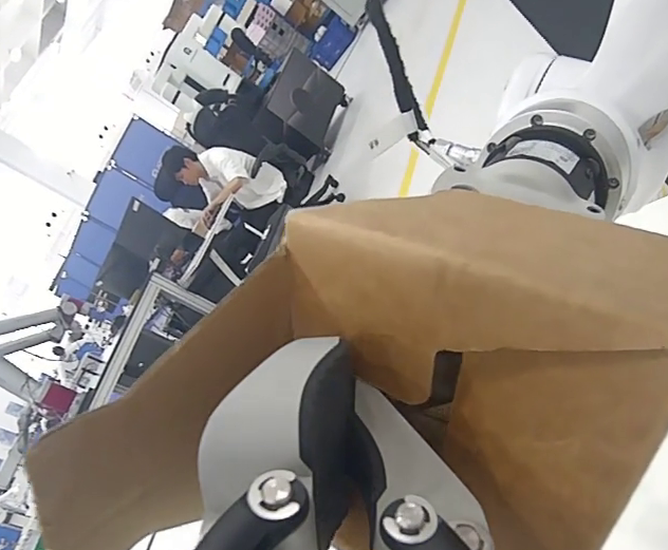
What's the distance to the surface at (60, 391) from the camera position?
2.99 m
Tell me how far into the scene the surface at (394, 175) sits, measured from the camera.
3.19 m
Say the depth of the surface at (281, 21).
7.25 m
